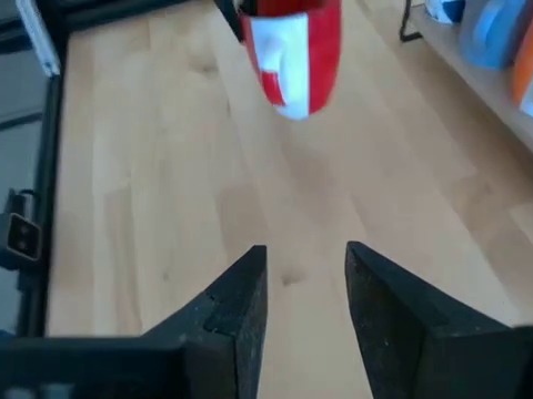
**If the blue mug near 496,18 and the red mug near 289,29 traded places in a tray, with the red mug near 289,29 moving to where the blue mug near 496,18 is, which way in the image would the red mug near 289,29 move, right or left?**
right

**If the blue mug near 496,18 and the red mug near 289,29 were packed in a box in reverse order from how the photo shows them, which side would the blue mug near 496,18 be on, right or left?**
left

